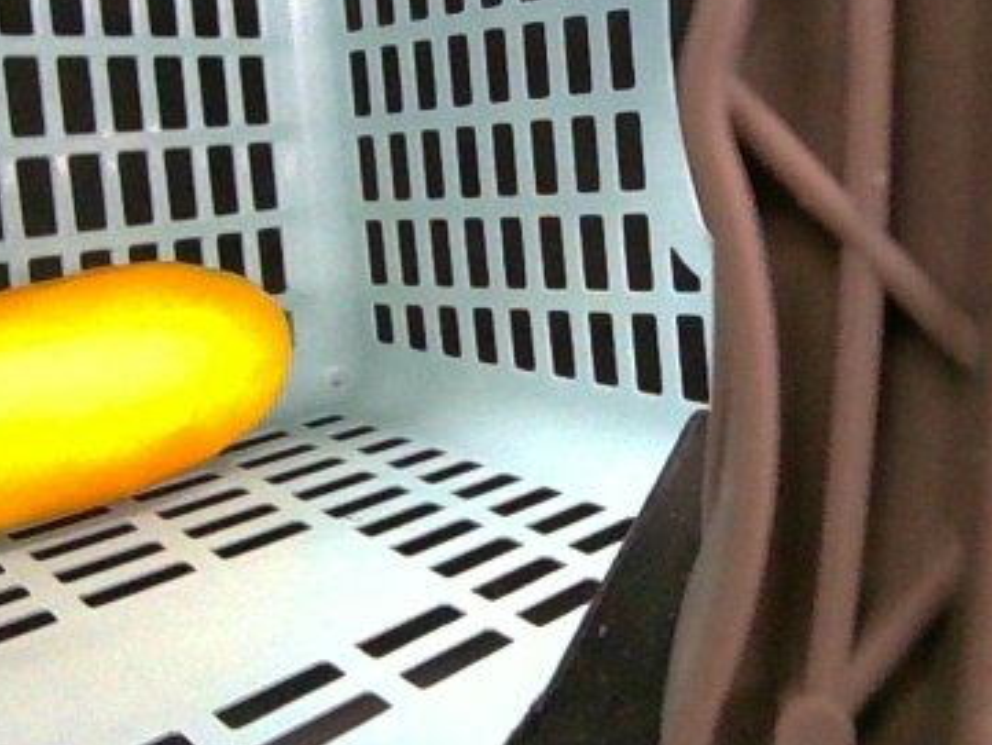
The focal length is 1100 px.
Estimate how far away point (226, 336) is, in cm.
28.1
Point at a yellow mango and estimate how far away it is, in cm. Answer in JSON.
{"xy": [20, 405], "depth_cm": 24.8}
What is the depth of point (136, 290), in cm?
27.8
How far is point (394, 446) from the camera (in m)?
0.311
